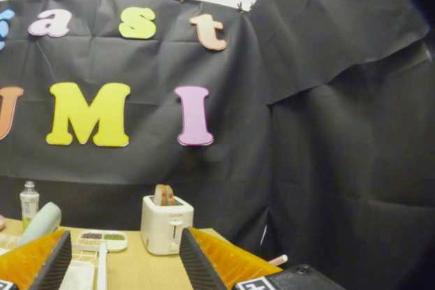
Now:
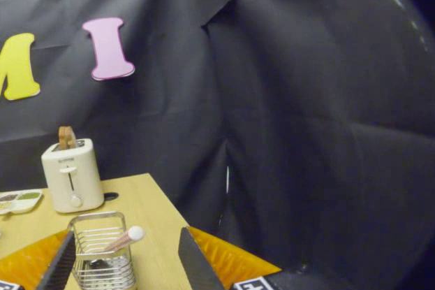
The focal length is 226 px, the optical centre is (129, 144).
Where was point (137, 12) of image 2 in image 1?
[219, 83]
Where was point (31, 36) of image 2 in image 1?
[127, 89]
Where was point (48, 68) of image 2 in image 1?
[138, 123]
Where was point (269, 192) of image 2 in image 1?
[299, 247]
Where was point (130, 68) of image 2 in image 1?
[209, 139]
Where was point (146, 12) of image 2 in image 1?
[227, 84]
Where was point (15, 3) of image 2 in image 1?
[112, 47]
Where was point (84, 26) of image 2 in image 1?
[175, 90]
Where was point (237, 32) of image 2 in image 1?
[299, 117]
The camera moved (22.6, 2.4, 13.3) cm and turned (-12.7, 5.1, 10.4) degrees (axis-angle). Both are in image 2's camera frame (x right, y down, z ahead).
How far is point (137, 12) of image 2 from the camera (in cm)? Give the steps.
Match in image 1: (219, 83)
Lens distortion: too large to triangulate
Estimated depth ≈ 74.7 cm
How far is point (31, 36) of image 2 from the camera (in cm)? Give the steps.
Match in image 1: (127, 89)
Lens distortion: too large to triangulate
Estimated depth ≈ 72.3 cm
